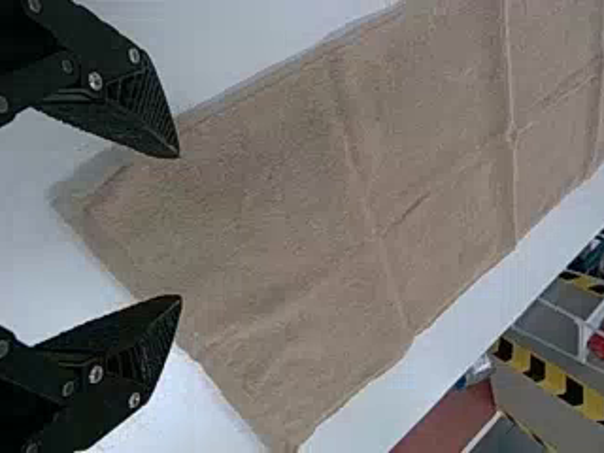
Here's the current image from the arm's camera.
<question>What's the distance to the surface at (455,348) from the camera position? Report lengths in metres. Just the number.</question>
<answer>0.532</answer>
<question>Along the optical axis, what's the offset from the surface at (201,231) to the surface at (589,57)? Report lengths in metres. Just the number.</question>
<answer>0.188</answer>
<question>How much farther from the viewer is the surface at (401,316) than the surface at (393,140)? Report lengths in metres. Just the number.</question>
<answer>0.081</answer>
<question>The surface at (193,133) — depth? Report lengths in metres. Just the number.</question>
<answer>0.262</answer>
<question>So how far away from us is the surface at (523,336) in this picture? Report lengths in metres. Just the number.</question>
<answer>2.170</answer>
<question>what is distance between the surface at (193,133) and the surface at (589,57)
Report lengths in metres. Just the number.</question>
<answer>0.494</answer>
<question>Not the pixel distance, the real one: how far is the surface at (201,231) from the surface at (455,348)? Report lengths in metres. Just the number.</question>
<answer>0.400</answer>
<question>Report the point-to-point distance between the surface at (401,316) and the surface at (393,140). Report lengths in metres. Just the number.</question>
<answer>0.191</answer>
